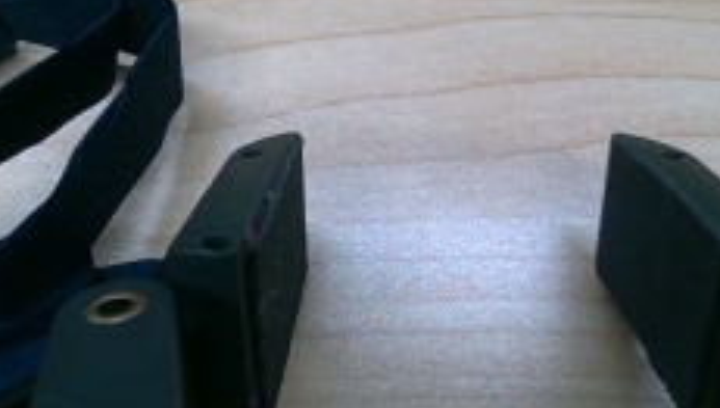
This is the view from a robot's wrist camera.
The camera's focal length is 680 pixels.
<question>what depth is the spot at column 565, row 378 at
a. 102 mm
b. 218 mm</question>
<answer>a.</answer>
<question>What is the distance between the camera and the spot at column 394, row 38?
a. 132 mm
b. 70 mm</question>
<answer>a.</answer>
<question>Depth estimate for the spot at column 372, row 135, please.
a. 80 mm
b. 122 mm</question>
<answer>b.</answer>
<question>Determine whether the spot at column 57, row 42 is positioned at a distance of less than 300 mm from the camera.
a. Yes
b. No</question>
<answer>a.</answer>
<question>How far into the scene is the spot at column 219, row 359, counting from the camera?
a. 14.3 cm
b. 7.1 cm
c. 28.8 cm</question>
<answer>b.</answer>
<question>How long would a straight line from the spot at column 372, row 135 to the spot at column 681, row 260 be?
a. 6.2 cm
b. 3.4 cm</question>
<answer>a.</answer>
